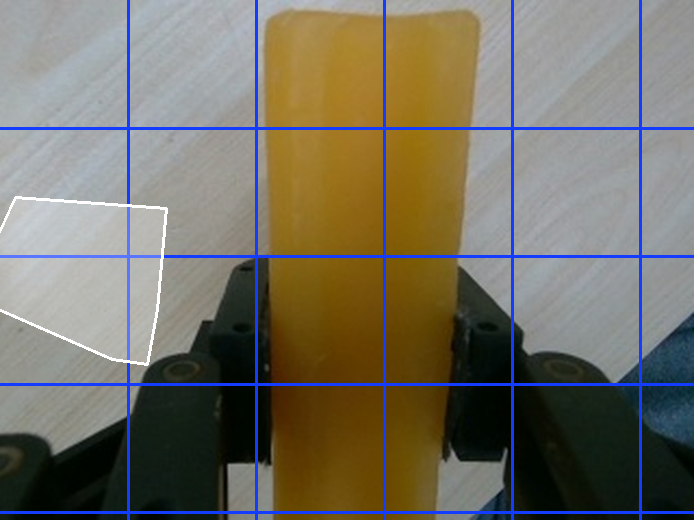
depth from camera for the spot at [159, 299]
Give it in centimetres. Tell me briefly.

Somewhere near 16.8 cm.

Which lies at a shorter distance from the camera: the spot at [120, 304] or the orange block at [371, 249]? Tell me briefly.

The orange block at [371, 249] is in front.

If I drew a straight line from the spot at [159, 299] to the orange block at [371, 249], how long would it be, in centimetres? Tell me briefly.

approx 12.3 cm

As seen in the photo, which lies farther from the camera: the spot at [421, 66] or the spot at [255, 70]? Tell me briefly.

Probably the spot at [255, 70].

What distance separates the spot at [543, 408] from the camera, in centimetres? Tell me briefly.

That's 6.5 cm.

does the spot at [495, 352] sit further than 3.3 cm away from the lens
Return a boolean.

true

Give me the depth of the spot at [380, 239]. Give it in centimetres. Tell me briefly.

About 7.0 cm.

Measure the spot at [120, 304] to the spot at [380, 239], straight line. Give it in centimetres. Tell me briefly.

~13.1 cm

